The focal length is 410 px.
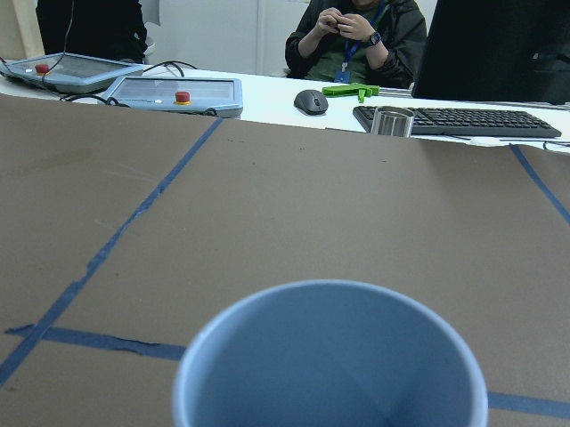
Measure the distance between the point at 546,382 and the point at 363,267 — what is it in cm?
13.4

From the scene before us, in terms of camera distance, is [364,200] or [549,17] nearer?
[364,200]

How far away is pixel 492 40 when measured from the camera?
0.579 meters

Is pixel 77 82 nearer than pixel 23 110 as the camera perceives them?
No

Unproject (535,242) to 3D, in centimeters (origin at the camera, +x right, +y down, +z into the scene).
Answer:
(22.1, 2.7, 36.4)

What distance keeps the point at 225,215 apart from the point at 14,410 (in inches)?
8.19

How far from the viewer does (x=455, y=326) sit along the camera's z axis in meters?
0.271

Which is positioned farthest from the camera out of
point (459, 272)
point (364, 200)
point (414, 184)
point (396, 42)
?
point (396, 42)

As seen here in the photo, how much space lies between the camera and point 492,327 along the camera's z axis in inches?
10.68

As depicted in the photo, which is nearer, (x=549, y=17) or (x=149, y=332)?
(x=149, y=332)

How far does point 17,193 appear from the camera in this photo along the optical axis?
0.378 meters

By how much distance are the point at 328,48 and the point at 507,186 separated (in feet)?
4.369

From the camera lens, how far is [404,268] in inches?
12.63

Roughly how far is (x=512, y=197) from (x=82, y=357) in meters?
0.421

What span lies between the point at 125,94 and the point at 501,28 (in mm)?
715

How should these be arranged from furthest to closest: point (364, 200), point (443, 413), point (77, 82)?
point (77, 82), point (364, 200), point (443, 413)

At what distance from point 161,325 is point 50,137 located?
13.83 inches

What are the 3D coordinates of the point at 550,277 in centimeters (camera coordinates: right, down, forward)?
(20.8, 5.1, 32.3)

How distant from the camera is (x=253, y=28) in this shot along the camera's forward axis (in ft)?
7.544

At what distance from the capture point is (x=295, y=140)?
535 millimetres

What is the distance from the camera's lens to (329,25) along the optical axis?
4.957 feet

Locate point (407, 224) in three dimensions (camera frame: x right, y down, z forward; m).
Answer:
(0.111, 0.011, 0.375)

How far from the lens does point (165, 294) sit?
0.913 feet
